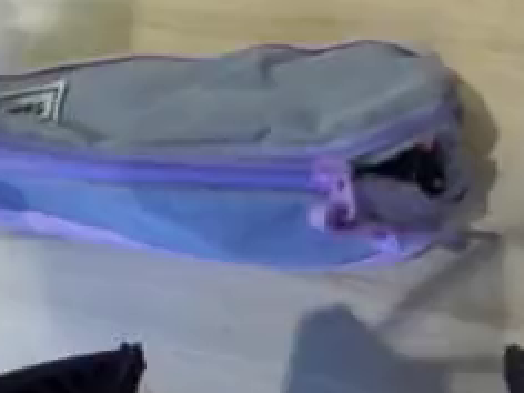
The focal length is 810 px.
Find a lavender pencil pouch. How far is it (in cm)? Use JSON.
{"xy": [265, 154], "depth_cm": 25.3}
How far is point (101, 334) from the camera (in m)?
0.367
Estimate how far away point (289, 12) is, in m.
0.341
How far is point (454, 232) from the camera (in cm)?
32.9
